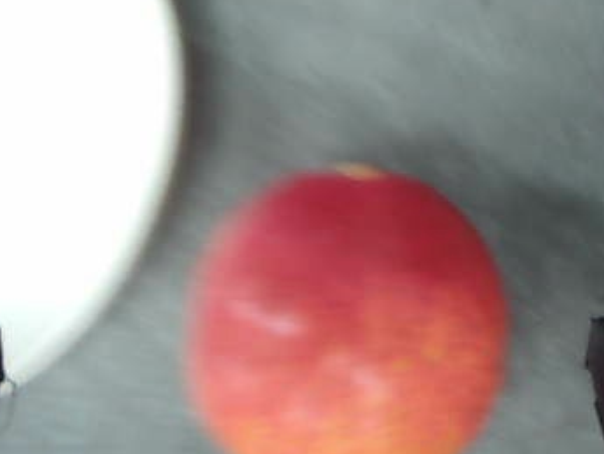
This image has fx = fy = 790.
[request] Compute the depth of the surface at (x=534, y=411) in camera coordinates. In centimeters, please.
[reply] 22.3 cm
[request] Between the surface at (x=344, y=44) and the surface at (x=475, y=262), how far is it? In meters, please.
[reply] 0.100 m
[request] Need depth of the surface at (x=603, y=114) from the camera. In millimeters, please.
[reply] 224 mm
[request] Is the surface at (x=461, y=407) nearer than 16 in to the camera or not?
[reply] yes
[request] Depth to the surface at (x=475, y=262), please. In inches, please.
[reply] 7.3 in
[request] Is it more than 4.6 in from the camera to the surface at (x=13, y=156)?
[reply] yes
